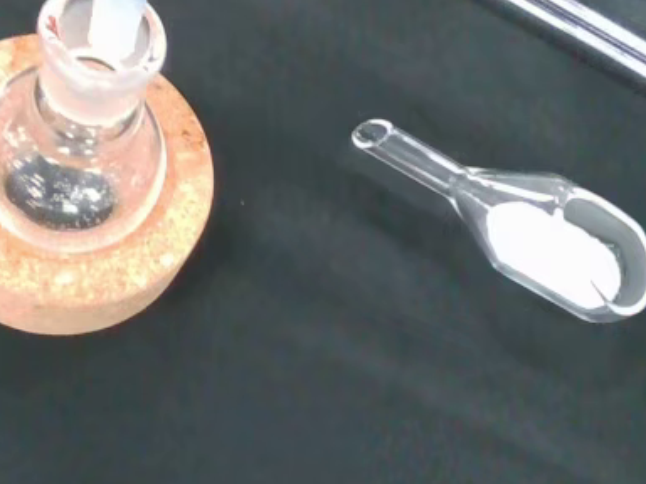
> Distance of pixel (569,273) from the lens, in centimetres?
Depth: 34 centimetres.
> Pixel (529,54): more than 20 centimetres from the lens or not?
Yes.
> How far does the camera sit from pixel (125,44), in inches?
Estimated at 8 inches.
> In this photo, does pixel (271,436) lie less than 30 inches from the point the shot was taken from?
Yes.
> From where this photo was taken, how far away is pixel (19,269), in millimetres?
Close to 255 millimetres.
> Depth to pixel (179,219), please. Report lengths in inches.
Close to 11 inches.
